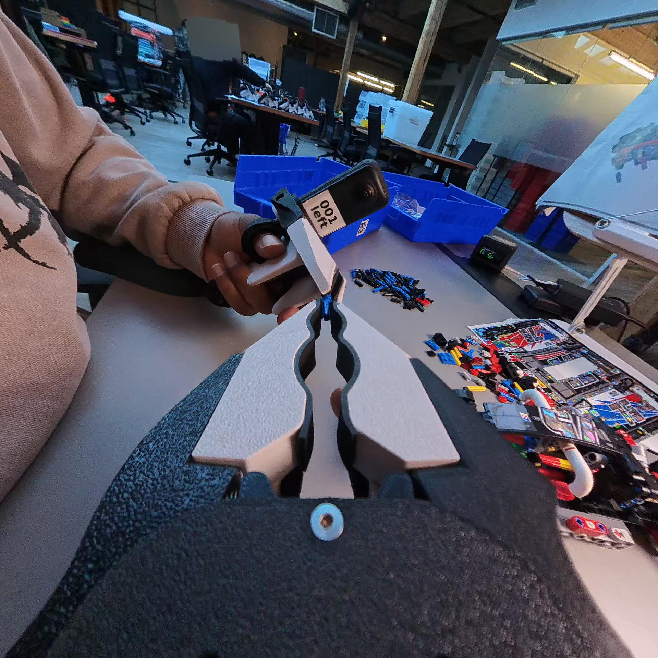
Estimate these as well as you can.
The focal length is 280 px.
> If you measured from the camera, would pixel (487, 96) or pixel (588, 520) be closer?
Pixel (588, 520)
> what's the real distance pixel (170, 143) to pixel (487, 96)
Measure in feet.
17.1 ft
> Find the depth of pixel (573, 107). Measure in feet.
11.8 ft
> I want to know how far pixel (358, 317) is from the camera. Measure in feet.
0.4 ft
